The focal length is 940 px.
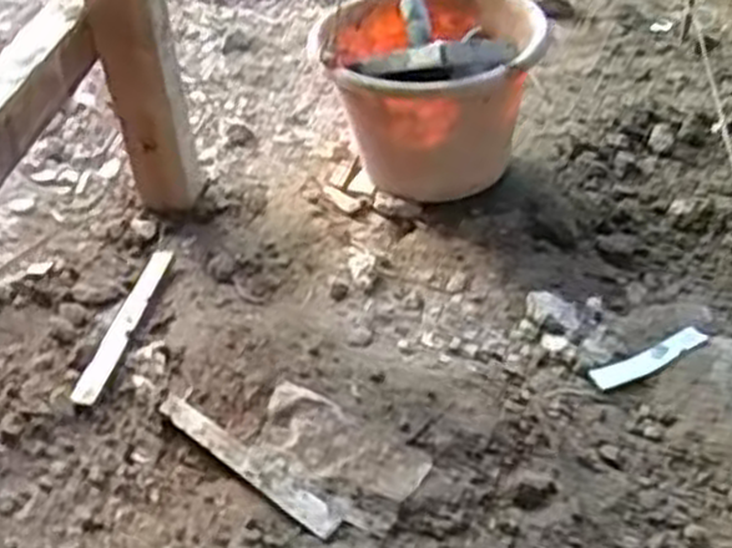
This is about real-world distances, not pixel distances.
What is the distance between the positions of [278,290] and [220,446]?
21.1cm

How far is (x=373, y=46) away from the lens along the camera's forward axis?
107.5cm

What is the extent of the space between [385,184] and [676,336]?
35.6 cm

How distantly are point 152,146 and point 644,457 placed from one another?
56.2 cm

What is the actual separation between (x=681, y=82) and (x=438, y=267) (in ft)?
1.569

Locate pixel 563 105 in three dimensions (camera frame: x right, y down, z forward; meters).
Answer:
(0.245, -0.210, 1.159)

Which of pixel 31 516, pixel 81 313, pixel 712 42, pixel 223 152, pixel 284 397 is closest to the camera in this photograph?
pixel 31 516

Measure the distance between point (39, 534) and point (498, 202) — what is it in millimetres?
565

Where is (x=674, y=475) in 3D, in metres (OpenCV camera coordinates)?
(0.253, 0.166, 0.765)

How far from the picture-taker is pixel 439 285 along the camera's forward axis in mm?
923

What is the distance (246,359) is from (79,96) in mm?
534

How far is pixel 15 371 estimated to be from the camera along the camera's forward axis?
828mm

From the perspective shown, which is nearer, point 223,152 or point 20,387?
point 20,387

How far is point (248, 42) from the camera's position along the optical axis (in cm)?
129.9

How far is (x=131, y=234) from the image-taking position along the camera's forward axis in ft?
3.299

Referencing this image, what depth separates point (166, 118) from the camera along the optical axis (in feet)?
3.016

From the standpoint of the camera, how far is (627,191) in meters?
1.021

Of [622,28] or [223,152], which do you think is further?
[622,28]

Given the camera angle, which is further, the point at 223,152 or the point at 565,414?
the point at 223,152

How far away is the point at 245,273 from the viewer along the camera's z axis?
952 mm

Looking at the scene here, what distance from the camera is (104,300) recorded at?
3.021 ft

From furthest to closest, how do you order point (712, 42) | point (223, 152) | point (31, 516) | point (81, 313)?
point (712, 42)
point (223, 152)
point (81, 313)
point (31, 516)

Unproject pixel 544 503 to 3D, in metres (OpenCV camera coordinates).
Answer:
(0.140, 0.180, 0.731)
